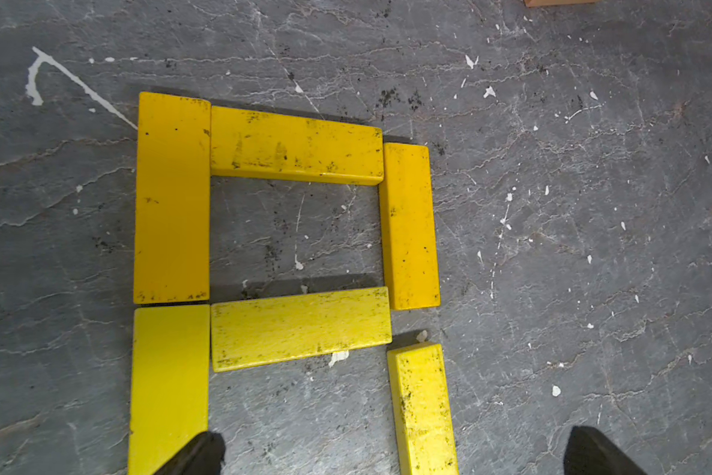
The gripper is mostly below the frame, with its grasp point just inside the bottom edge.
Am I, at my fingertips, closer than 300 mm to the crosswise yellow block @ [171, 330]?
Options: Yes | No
Yes
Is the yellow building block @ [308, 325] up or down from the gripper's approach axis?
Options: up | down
down
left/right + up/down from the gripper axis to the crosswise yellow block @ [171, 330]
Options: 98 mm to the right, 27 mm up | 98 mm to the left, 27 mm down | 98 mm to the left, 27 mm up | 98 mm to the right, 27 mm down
98 mm to the left, 27 mm down
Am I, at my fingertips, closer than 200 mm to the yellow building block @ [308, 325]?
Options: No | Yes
Yes
